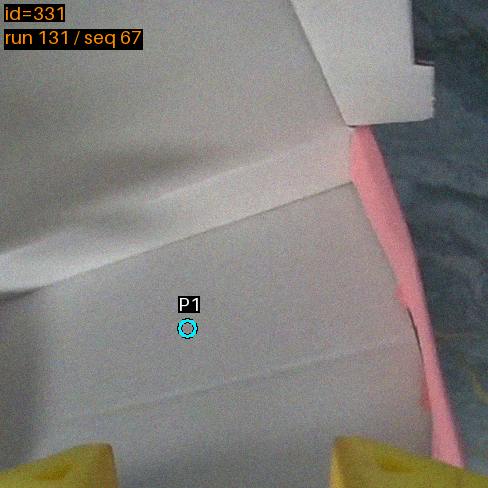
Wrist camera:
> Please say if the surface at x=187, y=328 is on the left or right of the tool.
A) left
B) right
A
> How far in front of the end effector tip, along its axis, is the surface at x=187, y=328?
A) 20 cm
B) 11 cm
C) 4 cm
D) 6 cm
B
